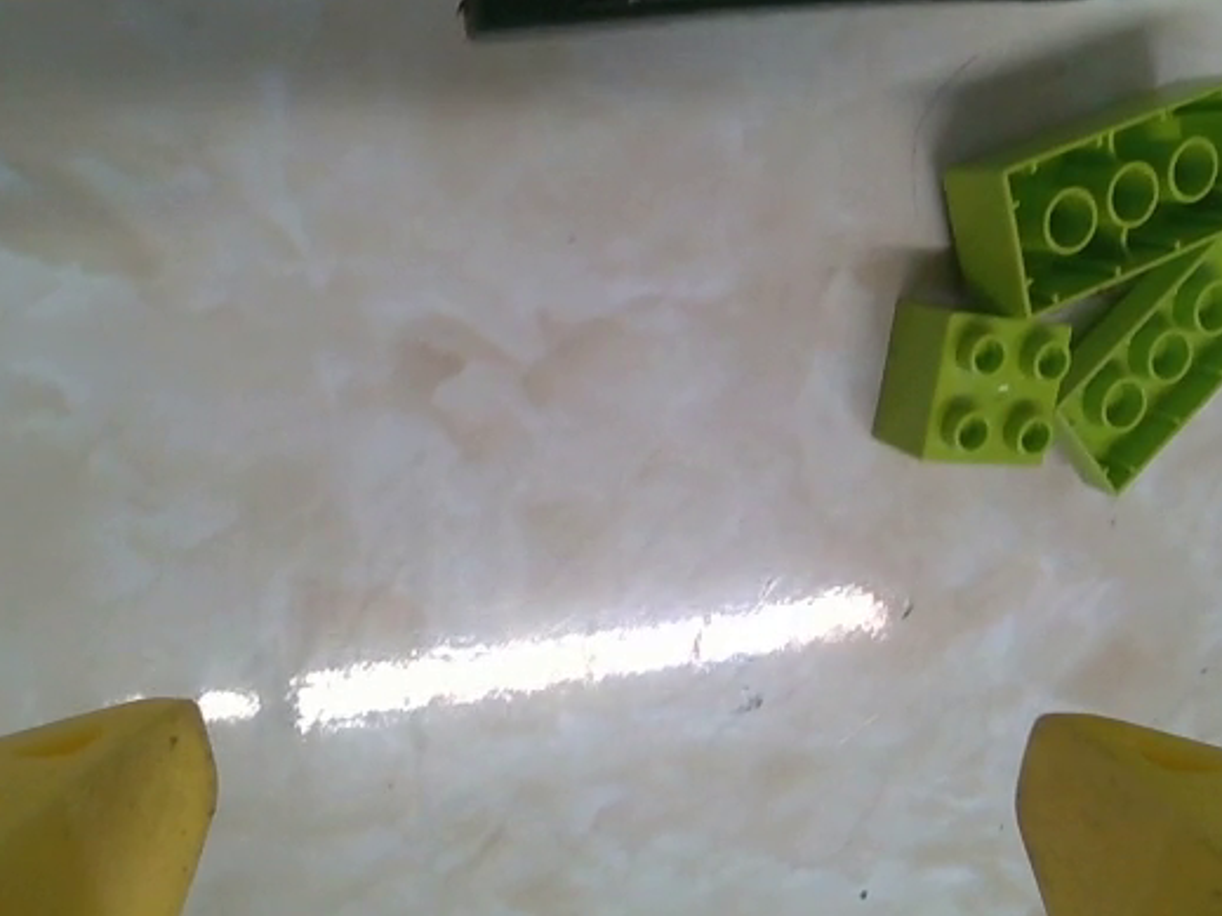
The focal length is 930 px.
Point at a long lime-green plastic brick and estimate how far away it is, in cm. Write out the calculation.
Pixel: (1088, 206)
Endpoints: (1087, 121), (1143, 271)
Size in the image = √((1143 - 1087)² + (271 - 121)²) = 160 px
True size ≈ 3.4 cm
Depth = focal length · true size / size in the image = 930 · 3.4 / 160 = 19.8 cm
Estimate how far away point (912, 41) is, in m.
0.190
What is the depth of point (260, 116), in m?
0.158
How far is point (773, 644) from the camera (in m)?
0.215
